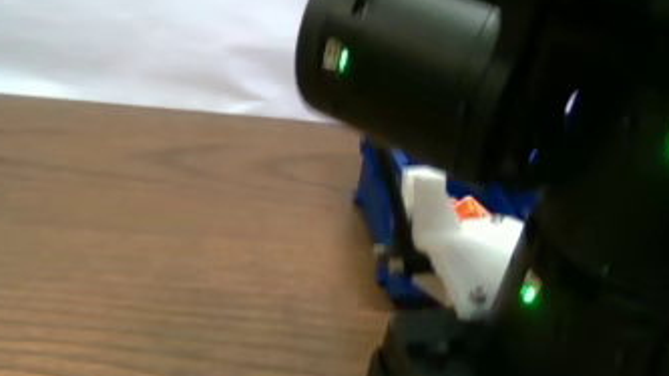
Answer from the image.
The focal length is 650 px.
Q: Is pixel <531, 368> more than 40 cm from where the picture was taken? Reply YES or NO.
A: NO.
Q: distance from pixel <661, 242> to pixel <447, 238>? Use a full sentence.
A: As the crow flies, pixel <661, 242> to pixel <447, 238> is 9.9 cm.
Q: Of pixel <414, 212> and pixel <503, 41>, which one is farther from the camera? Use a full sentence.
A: Of pixel <503, 41> and pixel <414, 212>, the one with the larger depth is pixel <414, 212>.
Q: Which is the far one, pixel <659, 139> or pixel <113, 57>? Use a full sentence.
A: In this photo, of pixel <659, 139> and pixel <113, 57>, the more distant one is pixel <113, 57>.
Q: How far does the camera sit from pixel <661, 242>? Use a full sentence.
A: Relative to the camera, pixel <661, 242> sits at a depth of 14.6 cm.
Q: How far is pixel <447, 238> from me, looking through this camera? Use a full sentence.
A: The camera is separated from pixel <447, 238> by 24.0 cm.
